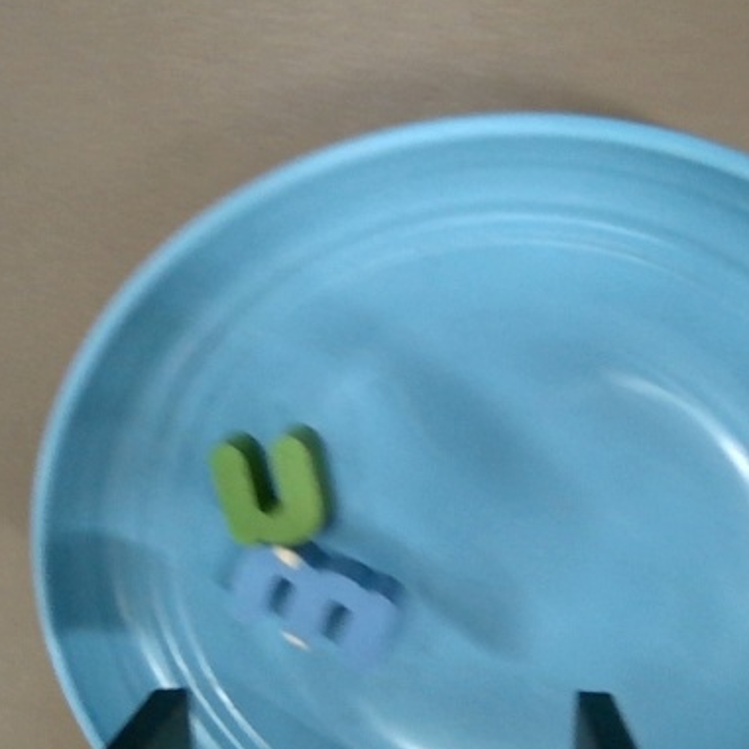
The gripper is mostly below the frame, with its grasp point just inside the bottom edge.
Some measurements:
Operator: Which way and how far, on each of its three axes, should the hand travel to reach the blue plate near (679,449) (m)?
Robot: About 0.06 m right, 0.06 m up and 0.00 m back.
